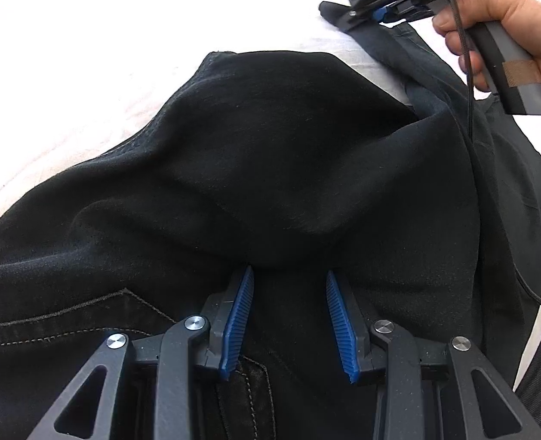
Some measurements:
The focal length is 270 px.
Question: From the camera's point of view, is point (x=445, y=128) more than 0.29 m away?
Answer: No.

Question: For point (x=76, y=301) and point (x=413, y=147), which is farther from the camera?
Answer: Point (x=413, y=147).

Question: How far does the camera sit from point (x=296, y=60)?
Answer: 0.126 m.

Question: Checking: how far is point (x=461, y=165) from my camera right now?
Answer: 0.130 m.

